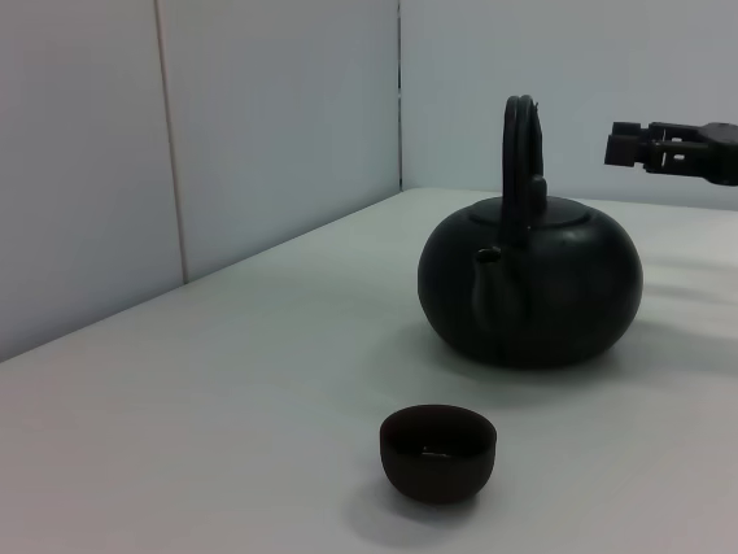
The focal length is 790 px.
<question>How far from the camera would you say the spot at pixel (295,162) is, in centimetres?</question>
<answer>The camera is 77.4 cm from the spot at pixel (295,162).</answer>
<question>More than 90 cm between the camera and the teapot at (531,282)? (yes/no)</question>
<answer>No.</answer>
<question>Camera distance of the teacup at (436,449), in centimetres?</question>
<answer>Maybe 35.9 cm.</answer>
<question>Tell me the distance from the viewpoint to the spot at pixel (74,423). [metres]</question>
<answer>It's 0.430 m away.</answer>
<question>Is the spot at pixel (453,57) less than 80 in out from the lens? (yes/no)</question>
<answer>Yes.</answer>
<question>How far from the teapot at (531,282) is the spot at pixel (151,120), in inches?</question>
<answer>They're about 12.8 in apart.</answer>
